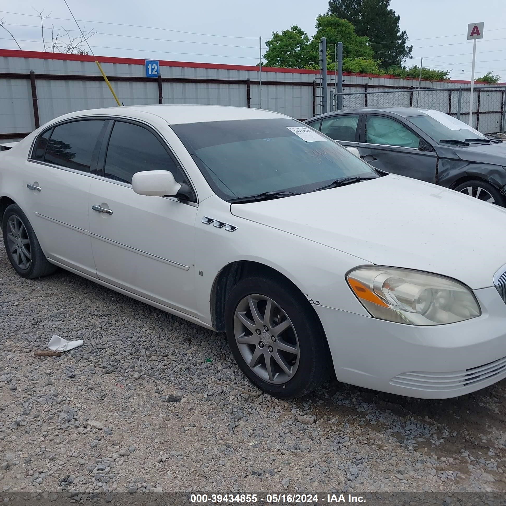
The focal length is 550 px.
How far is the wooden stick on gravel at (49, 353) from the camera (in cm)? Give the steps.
Edges: (33, 353), (61, 353)
Real size: about 18.7 cm
Size in the image = 61 - 33 = 28 px
Distance = focal length * real size / size in the image = 550 * 18.7 / 28 = 367.3 cm
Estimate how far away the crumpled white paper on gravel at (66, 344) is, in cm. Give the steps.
Edges: (50, 339), (82, 344)
Real size: about 22.5 cm
Size in the image = sqrt((82 - 50)^2 + (344 - 339)^2) = 32 px
Distance = focal length * real size / size in the image = 550 * 22.5 / 32 = 386.7 cm
